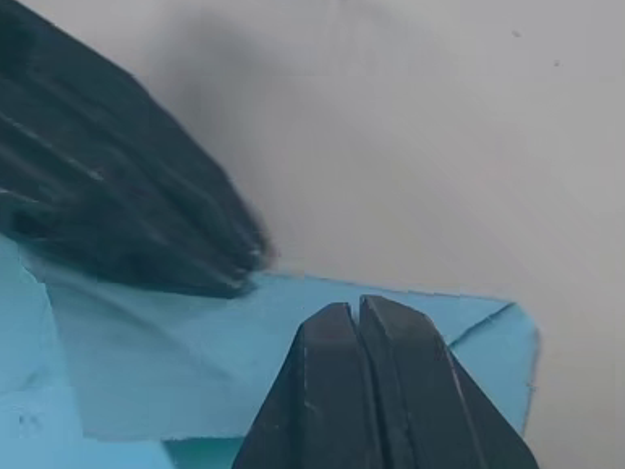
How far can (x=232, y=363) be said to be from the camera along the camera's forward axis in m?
0.100

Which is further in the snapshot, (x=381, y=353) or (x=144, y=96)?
(x=144, y=96)

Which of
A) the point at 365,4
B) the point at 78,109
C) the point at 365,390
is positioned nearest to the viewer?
the point at 365,390

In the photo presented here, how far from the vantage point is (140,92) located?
0.336ft

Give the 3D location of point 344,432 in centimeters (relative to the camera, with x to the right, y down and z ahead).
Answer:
(0.3, 2.0, 6.4)

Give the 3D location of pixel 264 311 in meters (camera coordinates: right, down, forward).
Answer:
(-0.008, 0.013, 0.106)

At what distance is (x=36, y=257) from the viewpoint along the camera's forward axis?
0.108 metres

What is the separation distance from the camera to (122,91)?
0.099 metres

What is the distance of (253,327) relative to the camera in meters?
0.104

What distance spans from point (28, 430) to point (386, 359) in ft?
0.201

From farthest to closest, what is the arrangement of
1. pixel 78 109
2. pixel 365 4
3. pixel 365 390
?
1. pixel 365 4
2. pixel 78 109
3. pixel 365 390

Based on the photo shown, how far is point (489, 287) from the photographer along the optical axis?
10.6cm

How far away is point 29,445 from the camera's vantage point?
9.6 centimetres

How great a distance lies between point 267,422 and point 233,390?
0.092ft

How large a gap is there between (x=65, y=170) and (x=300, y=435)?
0.054m

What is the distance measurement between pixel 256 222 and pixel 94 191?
0.106 feet

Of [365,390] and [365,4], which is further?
[365,4]

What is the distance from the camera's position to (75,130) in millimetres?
96

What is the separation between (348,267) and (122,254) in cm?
4.1

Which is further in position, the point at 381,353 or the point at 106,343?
the point at 106,343

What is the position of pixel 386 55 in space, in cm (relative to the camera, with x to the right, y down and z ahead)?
(1.7, -4.1, 14.8)

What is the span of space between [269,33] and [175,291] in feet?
0.263

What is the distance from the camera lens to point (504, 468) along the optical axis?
62 millimetres
